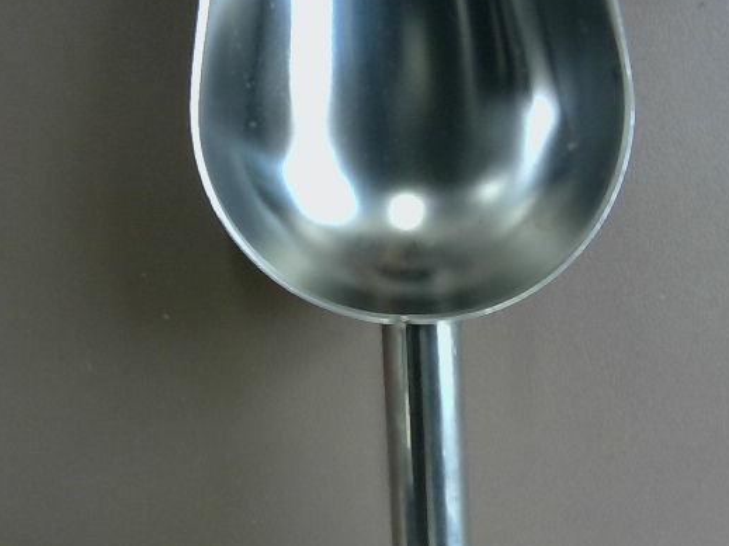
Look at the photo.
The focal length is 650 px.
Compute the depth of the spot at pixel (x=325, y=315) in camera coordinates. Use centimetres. 19.3
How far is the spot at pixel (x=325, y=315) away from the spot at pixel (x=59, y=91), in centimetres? 9.8
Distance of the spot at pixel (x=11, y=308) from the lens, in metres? 0.191
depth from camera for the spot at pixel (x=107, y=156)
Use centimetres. 18.3
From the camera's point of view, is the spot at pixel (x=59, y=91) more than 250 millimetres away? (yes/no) No.
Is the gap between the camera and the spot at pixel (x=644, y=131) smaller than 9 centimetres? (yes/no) No.
